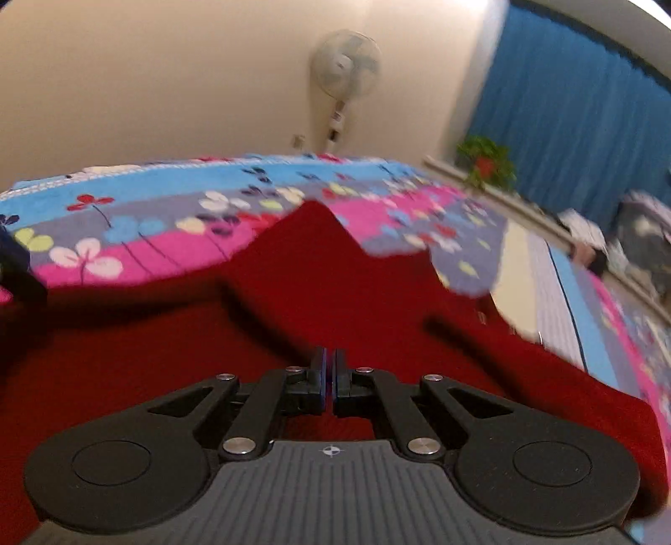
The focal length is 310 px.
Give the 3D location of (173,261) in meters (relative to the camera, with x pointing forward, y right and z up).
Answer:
(0.269, -0.148, 0.017)

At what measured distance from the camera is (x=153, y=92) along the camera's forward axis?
100.4 cm

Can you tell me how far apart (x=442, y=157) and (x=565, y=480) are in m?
2.095

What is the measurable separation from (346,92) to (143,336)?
73.29 inches

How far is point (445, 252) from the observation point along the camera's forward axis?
1.743 ft

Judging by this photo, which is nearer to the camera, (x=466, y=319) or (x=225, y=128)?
(x=466, y=319)

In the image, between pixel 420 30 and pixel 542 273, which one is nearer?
pixel 542 273

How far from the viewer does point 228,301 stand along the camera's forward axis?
22.3cm

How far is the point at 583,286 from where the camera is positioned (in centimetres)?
77.7

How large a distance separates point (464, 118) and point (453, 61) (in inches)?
20.40

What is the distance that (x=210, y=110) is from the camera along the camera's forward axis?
1.302m

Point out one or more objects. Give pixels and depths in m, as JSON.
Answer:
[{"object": "potted plant", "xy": [486, 166], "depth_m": 1.721}, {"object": "blue curtain", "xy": [561, 109], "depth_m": 1.603}, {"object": "standing fan", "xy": [345, 71], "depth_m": 1.510}]

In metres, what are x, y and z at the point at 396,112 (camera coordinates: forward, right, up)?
(1.740, 0.409, 1.046)

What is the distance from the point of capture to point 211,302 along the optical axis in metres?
0.220

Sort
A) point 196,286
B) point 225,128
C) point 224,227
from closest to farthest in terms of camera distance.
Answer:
point 196,286 < point 224,227 < point 225,128

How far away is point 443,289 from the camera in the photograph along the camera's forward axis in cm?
34.7

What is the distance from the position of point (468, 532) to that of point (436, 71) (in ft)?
6.812

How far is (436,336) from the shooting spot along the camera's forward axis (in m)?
0.269
